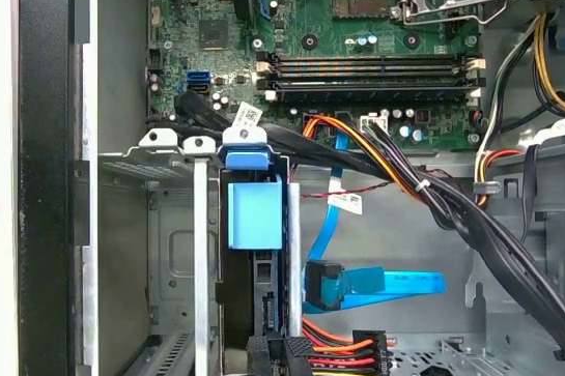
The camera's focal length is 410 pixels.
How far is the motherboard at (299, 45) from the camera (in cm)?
30.2
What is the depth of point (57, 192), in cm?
14.7
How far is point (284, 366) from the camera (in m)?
0.14
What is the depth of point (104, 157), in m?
0.17
